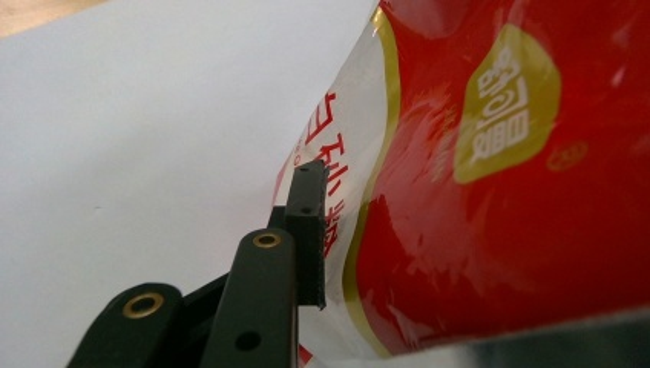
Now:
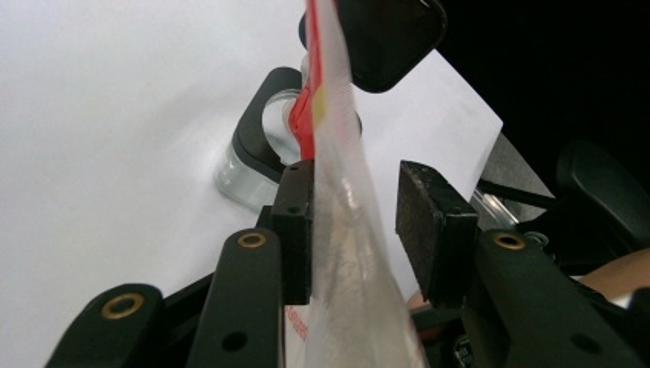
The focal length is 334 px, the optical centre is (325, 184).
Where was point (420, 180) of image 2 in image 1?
on the gripper
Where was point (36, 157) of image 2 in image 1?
[271, 141]
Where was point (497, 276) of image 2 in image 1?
on the gripper
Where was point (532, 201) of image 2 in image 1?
out of view
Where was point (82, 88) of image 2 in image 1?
[292, 91]
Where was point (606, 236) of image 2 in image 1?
out of view
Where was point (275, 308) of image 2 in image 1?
on the gripper
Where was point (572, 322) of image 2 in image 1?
on the gripper
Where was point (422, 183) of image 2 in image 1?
on the gripper
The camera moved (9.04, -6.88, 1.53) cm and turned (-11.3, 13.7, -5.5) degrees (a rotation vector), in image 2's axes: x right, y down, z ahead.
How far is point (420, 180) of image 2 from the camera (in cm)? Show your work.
In image 1: it moves with the camera, so can't triangulate
Estimated depth ≈ 9.4 cm
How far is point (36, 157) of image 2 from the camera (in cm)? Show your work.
In image 1: (271, 141)
Lens distortion: small
Corrected for the turn = (271, 141) rotated by (11.3, -13.7, 5.5) degrees = (187, 55)
Parallax in x = 187 - 36 = 151 px
Pixels from centre = 187 - 325 = -138 px
Depth = (focal length · move right - pixels from centre · move ahead) / parallax = (334 · 9.04 - (-138) · 1.53) / 151 = (3019.36 - (-211.14)) / 151 = 3230.5 / 151 = 21.4 cm
